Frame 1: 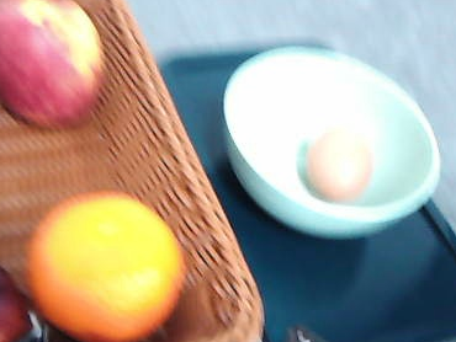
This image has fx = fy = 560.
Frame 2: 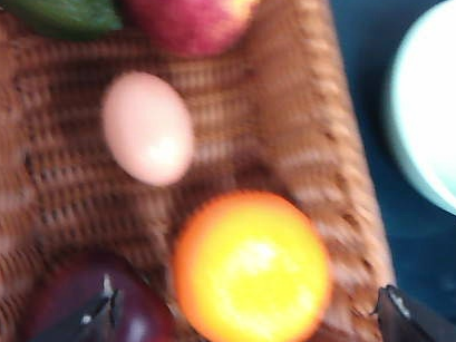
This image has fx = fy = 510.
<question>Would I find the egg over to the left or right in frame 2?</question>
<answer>left</answer>
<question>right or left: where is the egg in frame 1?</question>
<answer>right</answer>
